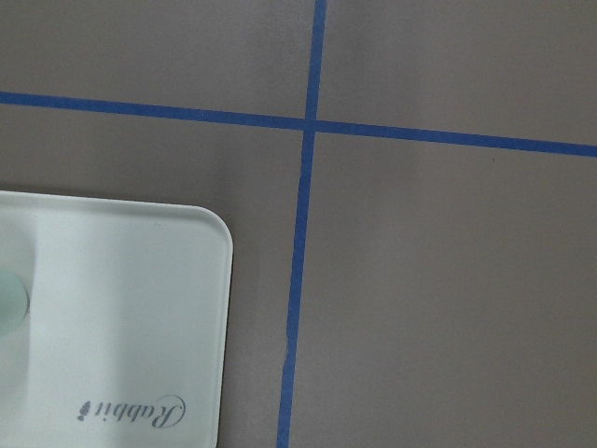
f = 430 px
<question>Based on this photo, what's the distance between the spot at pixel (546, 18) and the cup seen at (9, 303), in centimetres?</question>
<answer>53 cm</answer>
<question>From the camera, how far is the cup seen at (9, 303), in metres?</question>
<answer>0.36 m</answer>
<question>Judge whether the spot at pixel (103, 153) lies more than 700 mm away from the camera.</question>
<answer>No</answer>
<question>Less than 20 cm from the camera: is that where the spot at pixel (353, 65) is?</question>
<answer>No</answer>
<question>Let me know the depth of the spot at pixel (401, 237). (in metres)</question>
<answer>0.37 m</answer>
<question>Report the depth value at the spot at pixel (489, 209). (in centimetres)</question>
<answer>38 cm</answer>
